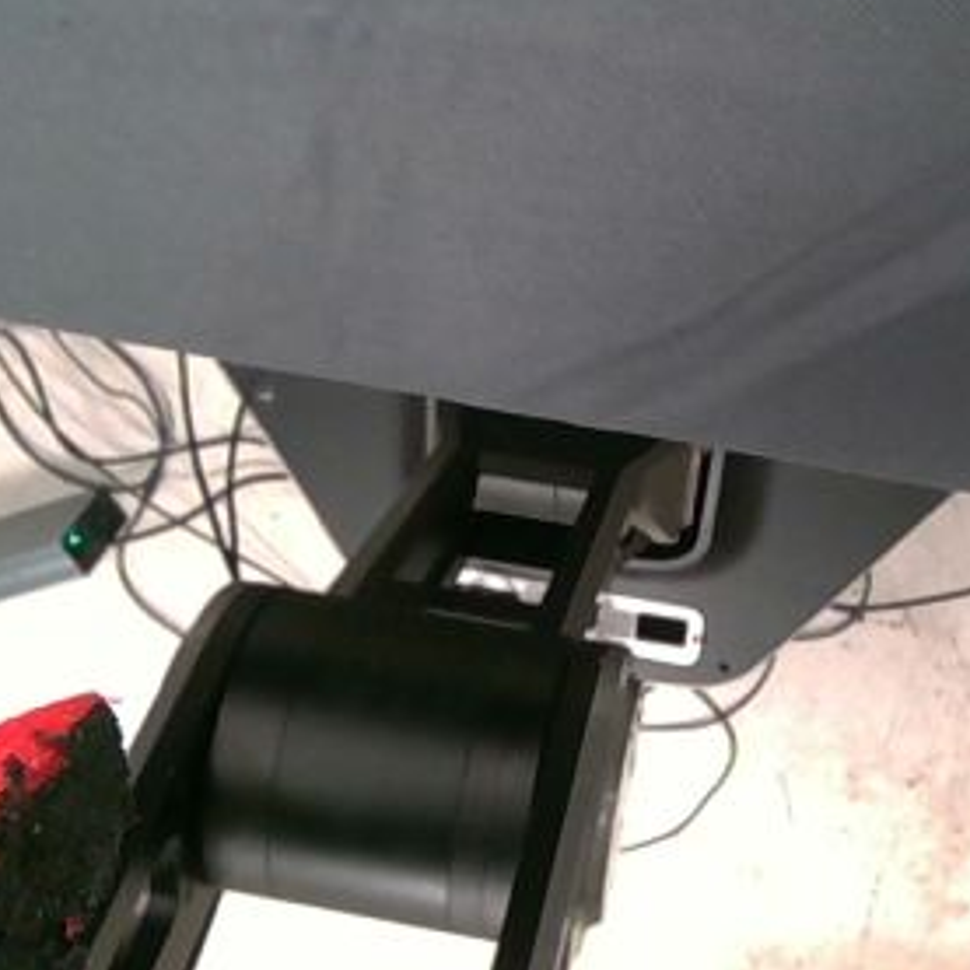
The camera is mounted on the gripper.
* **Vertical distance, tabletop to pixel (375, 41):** 0.0 cm.
